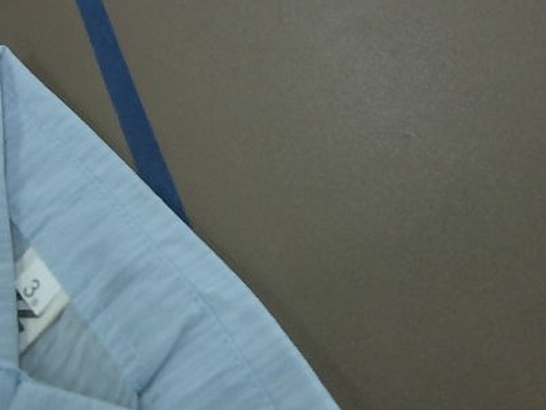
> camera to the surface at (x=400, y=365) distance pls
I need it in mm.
approximately 175 millimetres
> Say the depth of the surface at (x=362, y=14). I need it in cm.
approximately 22.3 centimetres
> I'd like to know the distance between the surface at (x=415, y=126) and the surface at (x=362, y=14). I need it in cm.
approximately 4.9 centimetres
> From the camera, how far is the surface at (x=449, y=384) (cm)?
approximately 17.2 centimetres
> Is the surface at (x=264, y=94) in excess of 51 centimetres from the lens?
no
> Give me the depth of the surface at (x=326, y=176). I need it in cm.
approximately 20.1 centimetres
